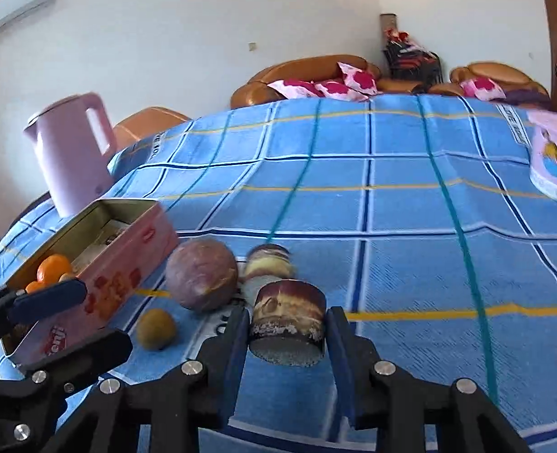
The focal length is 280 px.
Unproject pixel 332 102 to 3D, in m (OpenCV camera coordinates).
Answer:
(0.081, -0.189, 0.387)

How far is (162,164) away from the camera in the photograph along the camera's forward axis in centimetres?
42.7

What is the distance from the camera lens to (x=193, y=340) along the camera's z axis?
161 mm

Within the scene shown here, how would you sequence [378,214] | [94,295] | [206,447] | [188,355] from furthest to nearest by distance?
1. [378,214]
2. [94,295]
3. [188,355]
4. [206,447]

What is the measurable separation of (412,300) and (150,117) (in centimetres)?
140.6

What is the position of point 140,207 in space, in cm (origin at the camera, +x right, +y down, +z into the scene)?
(-14.7, -2.1, 27.0)

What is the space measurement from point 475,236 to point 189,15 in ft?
9.071

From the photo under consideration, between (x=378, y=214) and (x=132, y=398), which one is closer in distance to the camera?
(x=132, y=398)

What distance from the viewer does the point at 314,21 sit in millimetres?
2646

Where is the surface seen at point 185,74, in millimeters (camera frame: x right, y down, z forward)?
(-833, -1364, 2133)

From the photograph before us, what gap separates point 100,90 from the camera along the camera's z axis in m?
1.726

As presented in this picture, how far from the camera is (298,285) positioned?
0.396 ft

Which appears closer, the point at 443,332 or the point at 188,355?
the point at 443,332

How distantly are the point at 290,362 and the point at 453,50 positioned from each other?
436.8cm

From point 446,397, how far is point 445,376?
0.198ft

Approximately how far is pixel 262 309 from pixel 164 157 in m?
0.403

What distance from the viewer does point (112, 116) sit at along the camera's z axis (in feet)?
6.168

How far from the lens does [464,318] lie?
5.02 inches

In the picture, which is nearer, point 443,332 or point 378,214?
point 443,332

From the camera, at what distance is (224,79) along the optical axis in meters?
2.370

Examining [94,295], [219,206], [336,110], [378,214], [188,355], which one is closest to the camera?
[188,355]

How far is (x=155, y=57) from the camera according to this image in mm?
1908

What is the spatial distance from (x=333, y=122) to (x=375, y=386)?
0.362 m
